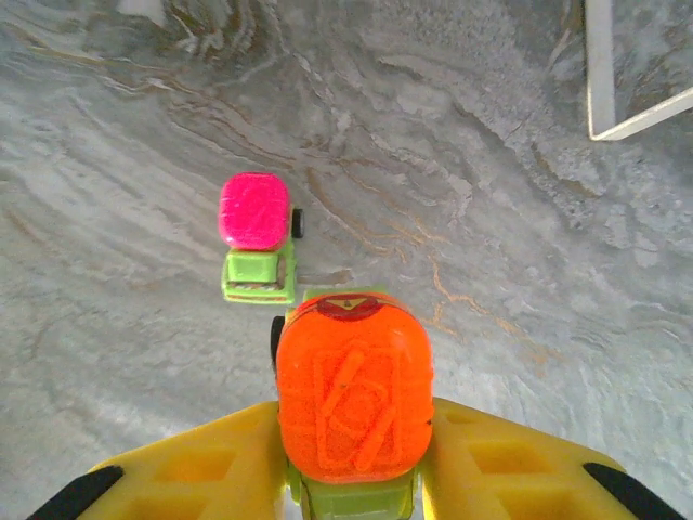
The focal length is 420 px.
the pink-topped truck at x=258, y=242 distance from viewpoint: 15.6cm
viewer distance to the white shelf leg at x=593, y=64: 19.4cm
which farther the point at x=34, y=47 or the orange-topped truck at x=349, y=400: the point at x=34, y=47
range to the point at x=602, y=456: 6.5cm
